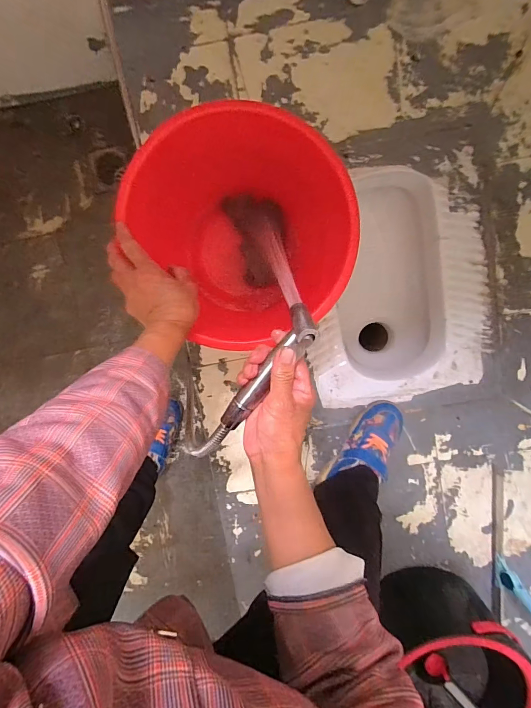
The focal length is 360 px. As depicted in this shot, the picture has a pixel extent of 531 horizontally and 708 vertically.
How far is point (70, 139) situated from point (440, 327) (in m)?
0.960

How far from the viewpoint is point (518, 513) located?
2.541ft

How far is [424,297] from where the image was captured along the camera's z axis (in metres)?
0.783

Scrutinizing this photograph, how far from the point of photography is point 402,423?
2.459 ft

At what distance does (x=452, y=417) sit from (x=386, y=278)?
1.124 ft

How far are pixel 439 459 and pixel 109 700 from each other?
759 millimetres

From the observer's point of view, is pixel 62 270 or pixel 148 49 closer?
pixel 148 49

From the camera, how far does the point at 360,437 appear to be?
732 mm

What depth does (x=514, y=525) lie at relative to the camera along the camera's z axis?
0.776 m

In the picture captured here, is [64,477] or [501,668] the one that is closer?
[64,477]

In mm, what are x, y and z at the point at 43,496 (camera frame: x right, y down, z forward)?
(-126, 81, 203)

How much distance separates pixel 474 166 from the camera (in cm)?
68.2

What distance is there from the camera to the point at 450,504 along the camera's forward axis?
0.786 meters

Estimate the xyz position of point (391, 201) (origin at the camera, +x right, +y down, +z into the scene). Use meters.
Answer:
(0.266, -0.323, 0.754)

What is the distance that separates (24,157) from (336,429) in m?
1.000

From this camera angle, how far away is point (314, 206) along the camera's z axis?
0.516 metres

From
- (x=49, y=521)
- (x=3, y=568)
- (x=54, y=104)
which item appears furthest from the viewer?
(x=54, y=104)

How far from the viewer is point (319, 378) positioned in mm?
763

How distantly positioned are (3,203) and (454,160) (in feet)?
3.437

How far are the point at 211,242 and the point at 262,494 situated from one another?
520mm

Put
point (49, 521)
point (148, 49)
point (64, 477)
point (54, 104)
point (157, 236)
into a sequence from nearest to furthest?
1. point (49, 521)
2. point (64, 477)
3. point (157, 236)
4. point (148, 49)
5. point (54, 104)

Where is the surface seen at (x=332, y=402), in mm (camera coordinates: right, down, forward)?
(145, 105, 773)

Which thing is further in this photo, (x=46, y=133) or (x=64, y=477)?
(x=46, y=133)
